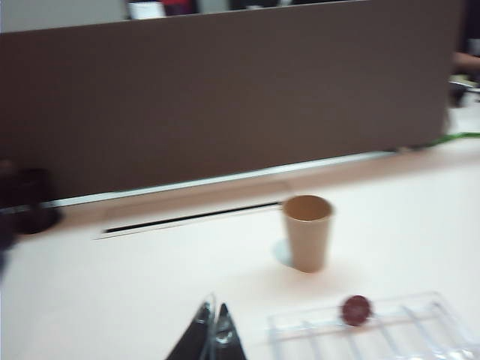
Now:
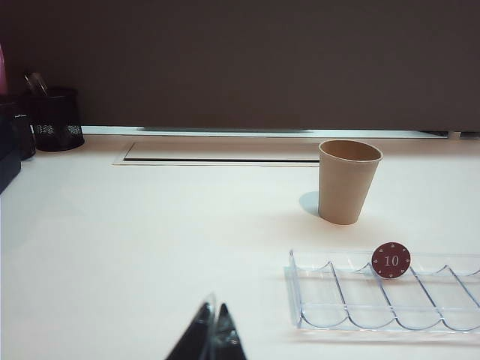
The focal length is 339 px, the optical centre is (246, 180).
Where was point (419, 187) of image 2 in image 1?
[376, 218]
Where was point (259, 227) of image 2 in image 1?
[240, 290]
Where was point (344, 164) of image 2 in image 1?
[305, 224]
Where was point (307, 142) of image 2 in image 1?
[272, 180]
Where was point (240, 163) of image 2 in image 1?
[214, 217]
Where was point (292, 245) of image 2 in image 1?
[270, 306]
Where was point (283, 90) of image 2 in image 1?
[243, 138]
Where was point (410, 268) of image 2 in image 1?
[373, 313]
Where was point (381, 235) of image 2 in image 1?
[347, 278]
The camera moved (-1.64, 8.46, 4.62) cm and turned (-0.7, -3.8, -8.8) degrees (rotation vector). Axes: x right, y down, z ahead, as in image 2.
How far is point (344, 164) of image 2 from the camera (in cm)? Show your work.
Match in image 1: (305, 224)
Lens distortion: small
Corrected for the turn = (305, 224) rotated by (0.7, 3.8, 8.8) degrees = (321, 231)
Parallax in y = 231 - 164 = 67 px
Pixels from centre = 231 - 180 = 51 px
Depth = (focal length · move down - pixels from centre · move ahead) / parallax = (339 · 8.46 - 51 · 4.62) / 67 = (2867.94 - 235.62) / 67 = 2632.32 / 67 = 39.3 cm
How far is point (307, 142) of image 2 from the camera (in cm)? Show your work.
Match in image 1: (272, 180)
Lens distortion: small
Corrected for the turn = (272, 180) rotated by (0.7, 3.8, 8.8) degrees = (295, 182)
Parallax in y = 182 - 142 = 40 px
Pixels from centre = 182 - 180 = 2 px
Depth = (focal length · move down - pixels from centre · move ahead) / parallax = (339 · 8.46 - 2 · 4.62) / 40 = (2867.94 - 9.24) / 40 = 2858.7 / 40 = 71.5 cm
